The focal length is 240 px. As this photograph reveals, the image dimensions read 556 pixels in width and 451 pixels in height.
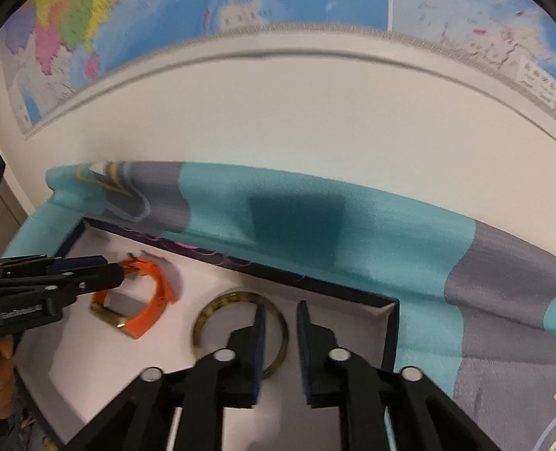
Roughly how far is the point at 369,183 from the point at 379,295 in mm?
85

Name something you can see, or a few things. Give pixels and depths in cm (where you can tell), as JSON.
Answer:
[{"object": "box", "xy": [390, 332], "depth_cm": 11.0}, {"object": "bangle", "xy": [216, 305]}, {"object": "band", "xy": [149, 316]}, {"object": "map", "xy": [317, 6]}]

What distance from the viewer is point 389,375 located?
0.218 feet

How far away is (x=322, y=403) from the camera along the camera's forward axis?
0.060 m

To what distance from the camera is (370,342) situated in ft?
0.419

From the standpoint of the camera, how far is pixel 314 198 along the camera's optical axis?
176 millimetres

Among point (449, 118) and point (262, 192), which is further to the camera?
point (262, 192)

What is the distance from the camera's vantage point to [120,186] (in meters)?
0.247

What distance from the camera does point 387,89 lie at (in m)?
0.118

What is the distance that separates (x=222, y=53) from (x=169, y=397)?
0.194 meters

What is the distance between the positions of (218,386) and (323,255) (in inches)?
5.91

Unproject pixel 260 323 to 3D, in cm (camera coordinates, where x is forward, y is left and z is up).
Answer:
(9.4, 0.7, -4.1)

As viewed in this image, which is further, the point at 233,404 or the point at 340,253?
the point at 340,253

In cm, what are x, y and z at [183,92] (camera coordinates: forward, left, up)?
(16.4, 7.7, 11.2)

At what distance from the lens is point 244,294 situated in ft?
0.493

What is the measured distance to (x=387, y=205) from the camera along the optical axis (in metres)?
0.160

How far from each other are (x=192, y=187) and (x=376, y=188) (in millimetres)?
155

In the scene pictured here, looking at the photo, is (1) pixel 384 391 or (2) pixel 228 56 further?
(2) pixel 228 56
